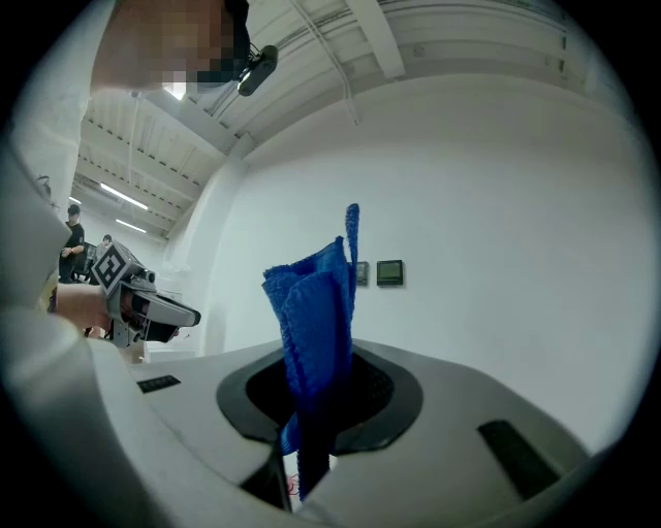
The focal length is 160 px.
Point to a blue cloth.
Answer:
(315, 309)

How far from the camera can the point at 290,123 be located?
4.059ft

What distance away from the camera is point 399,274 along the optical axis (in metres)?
0.477

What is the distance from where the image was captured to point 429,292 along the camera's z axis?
1.387 ft

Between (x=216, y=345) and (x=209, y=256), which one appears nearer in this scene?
(x=216, y=345)

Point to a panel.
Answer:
(390, 271)

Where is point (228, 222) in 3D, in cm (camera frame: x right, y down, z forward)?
(-95.8, -36.5, 129.4)

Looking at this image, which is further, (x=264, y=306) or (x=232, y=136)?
(x=232, y=136)

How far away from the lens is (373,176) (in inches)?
25.77

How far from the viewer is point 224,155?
1.381m

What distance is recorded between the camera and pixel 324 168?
2.759 ft

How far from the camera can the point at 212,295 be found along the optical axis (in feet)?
3.570

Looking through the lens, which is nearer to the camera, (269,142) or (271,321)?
(271,321)

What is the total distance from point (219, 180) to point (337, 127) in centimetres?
121.6

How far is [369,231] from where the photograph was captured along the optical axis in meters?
0.587

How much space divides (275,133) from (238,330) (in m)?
1.832

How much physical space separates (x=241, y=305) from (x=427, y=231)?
1011 mm

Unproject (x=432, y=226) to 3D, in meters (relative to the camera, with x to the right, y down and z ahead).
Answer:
(0.346, -0.118, 0.472)

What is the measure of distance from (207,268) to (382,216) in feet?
4.680
